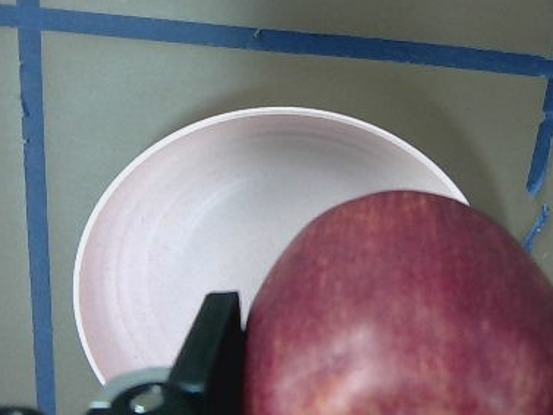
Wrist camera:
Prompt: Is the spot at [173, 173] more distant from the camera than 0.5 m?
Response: No

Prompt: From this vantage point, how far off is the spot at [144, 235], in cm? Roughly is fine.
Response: 34 cm

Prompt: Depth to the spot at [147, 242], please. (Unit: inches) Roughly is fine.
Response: 13 in

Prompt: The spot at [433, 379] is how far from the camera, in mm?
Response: 106 mm

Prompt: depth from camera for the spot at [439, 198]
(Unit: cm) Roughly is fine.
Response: 15 cm

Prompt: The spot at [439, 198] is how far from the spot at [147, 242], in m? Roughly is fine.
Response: 0.22 m

